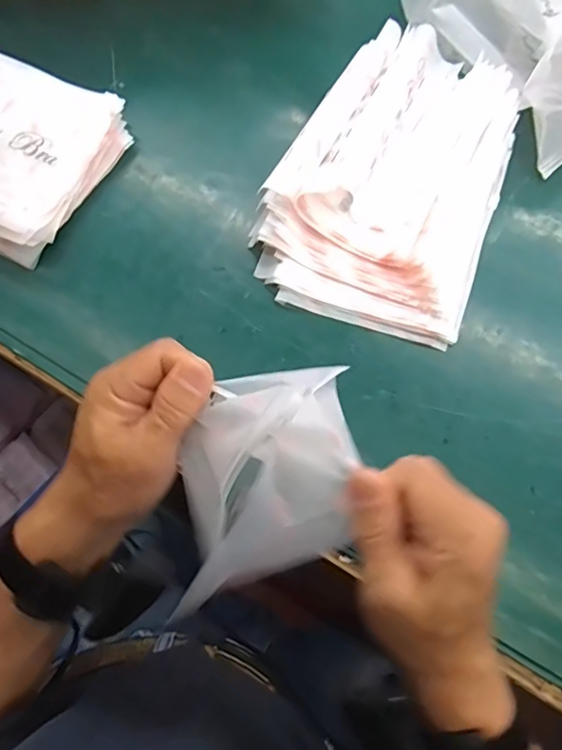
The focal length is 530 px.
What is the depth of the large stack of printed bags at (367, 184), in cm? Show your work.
Endpoints: (430, 25), (342, 321)
Actual size ≈ 26.1 cm
Apparent size = sqrt((430 - 342)^2 + (321 - 25)^2) = 309 px
Depth = focal length * actual size / apparent size = 530 * 26.1 / 309 = 44.8 cm
